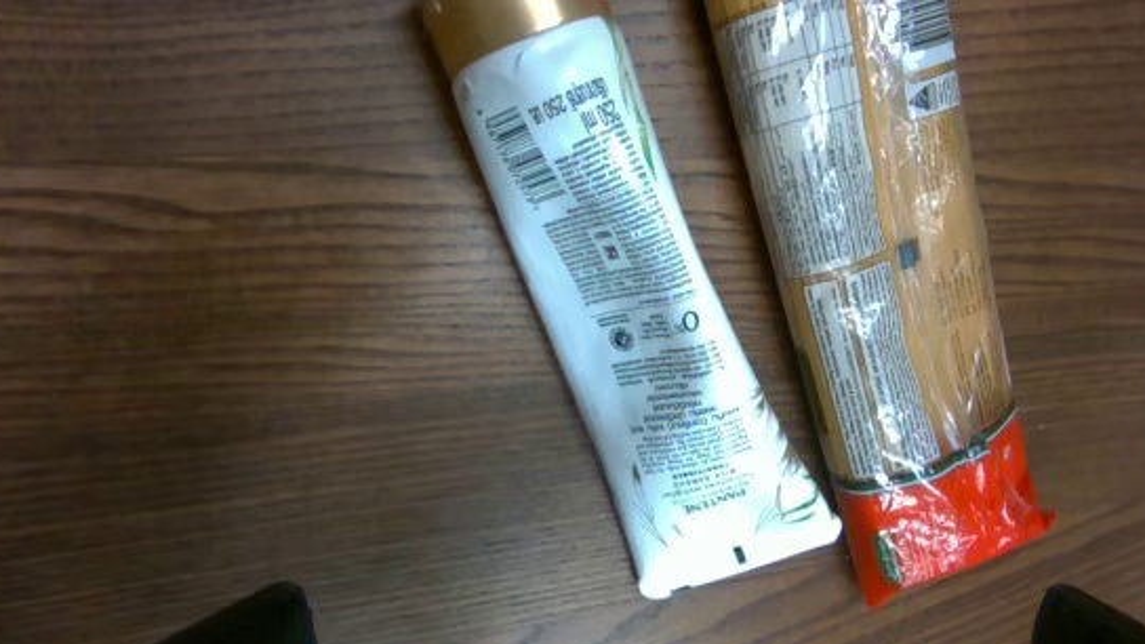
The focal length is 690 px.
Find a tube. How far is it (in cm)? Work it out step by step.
Pixel: (716, 497)
Edges: (537, 306), (692, 247)
Size in pixels = sqrt((692 - 537)^2 + (306 - 247)^2) = 166 px
True size ≈ 5.2 cm
Distance from the camera = focal length * true size / size in pixels = 690 * 5.2 / 166 = 21.6 cm
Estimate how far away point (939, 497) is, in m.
0.254
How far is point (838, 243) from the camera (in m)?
0.220
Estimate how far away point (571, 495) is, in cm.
24.5
